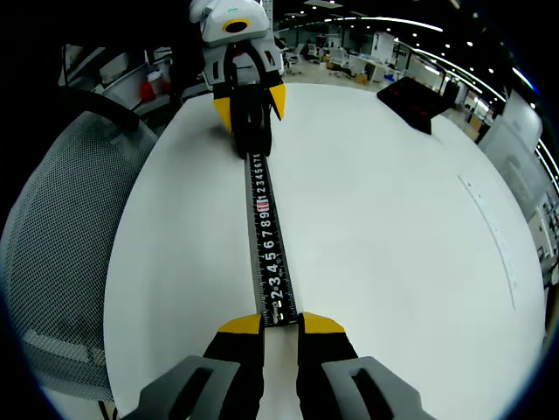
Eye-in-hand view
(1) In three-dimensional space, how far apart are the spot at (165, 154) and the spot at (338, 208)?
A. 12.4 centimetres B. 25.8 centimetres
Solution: B
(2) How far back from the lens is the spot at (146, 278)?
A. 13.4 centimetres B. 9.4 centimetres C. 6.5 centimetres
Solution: A
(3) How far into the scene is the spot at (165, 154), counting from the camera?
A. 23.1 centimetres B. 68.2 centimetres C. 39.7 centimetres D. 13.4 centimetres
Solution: A
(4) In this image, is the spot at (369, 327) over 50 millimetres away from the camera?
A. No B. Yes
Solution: B
